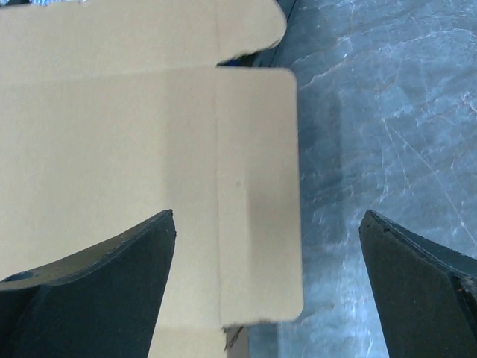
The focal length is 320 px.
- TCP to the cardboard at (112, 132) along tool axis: 0.09m
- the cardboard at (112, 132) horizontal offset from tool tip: 0.11m left
